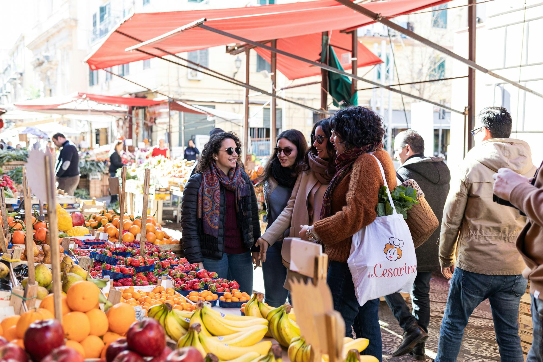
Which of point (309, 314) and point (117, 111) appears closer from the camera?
point (309, 314)

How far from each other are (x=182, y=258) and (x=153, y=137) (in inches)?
843

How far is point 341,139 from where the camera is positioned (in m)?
2.67

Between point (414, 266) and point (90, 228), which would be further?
point (90, 228)

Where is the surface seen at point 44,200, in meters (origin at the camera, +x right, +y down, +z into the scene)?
(-0.72, 0.06, 1.54)

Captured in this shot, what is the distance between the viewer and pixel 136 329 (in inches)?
50.1

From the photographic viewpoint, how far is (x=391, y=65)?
24797mm

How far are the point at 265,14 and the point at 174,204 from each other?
8.66 metres

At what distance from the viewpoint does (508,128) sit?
295 cm

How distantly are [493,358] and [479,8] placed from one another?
26.4 feet

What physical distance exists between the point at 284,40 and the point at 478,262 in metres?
6.36

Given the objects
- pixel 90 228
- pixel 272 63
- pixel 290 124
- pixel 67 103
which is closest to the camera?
pixel 90 228

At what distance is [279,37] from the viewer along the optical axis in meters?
6.28

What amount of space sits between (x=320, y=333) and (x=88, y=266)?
1.62 m

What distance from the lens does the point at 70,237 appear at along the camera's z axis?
3.99 m

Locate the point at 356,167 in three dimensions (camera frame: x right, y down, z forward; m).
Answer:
(0.45, -0.07, 2.57)

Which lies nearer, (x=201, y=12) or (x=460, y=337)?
(x=460, y=337)

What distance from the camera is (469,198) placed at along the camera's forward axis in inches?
117

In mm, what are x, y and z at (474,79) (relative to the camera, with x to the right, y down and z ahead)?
(2117, -1058, 5047)

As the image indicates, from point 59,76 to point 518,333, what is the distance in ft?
113

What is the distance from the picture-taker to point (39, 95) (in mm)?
36562

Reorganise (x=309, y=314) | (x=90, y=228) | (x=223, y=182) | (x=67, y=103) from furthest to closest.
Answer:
(x=67, y=103)
(x=90, y=228)
(x=223, y=182)
(x=309, y=314)

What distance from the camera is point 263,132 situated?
2350 centimetres
